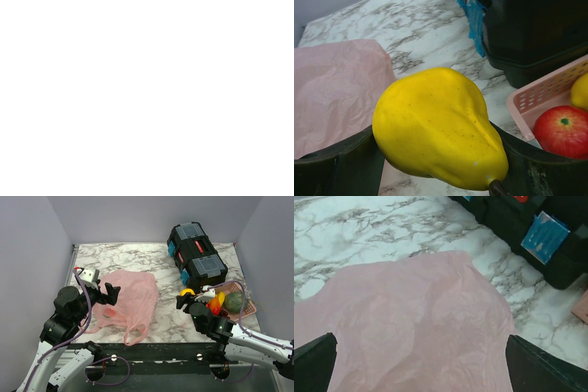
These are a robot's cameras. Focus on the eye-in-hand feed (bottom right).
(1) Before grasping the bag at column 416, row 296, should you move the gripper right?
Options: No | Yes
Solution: No
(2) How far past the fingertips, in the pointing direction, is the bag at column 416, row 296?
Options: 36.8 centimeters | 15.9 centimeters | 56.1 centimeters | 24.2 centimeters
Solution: 15.9 centimeters
